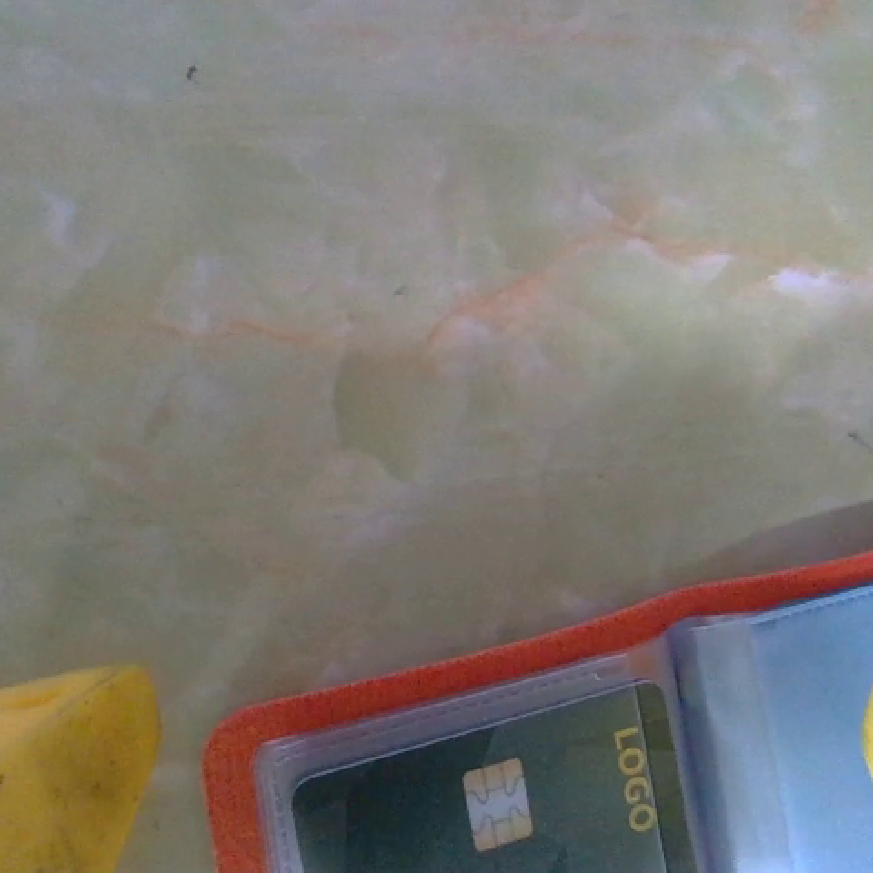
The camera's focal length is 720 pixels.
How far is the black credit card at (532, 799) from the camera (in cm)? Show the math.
Physical size ≈ 5.4 cm
Edges: (299, 839), (679, 775)
Size in the image = √((679 − 299)² + (839 − 775)²) = 385 px
Distance from the camera = focal length × physical size ÷ size in the image = 720 × 5.4 ÷ 385 = 10.1 cm
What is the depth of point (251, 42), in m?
0.11
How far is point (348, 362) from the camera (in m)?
0.11
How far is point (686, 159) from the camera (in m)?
0.13
